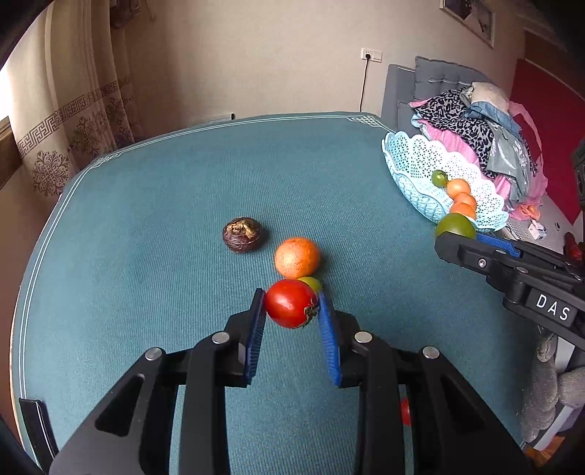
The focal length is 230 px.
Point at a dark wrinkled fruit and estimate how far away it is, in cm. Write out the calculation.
Pixel: (244, 235)
Opposite edges: (227, 246), (260, 223)
Span in the image = √((260 - 227)² + (246 - 223)²) = 40 px
True span ≈ 3.9 cm
Distance = focal length · true span / span in the image = 230 · 3.9 / 40 = 22.4 cm
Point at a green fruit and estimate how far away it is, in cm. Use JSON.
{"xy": [456, 223], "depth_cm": 12.1}
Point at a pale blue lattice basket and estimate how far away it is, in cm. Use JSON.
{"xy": [413, 159], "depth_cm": 31.7}
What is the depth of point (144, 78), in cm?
82.4
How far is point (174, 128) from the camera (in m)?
1.14
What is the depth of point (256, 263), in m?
0.21
